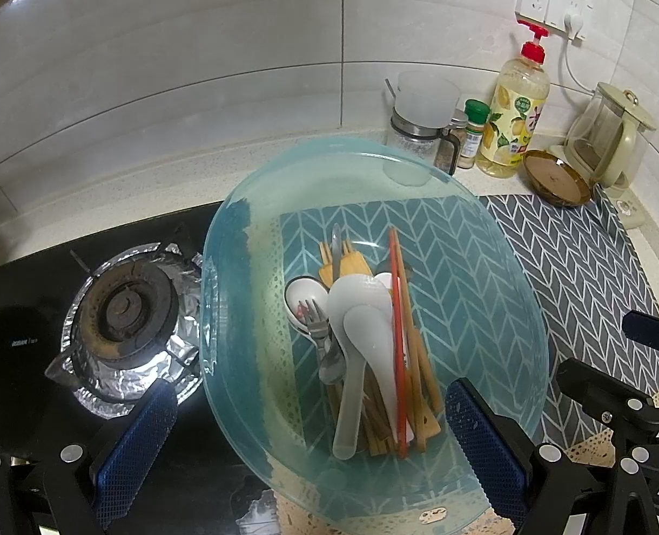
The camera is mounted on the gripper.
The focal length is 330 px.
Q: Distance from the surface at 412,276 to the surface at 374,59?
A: 30.2 cm.
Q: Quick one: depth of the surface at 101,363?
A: 28.5 cm.
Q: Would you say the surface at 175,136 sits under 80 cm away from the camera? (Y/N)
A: Y.
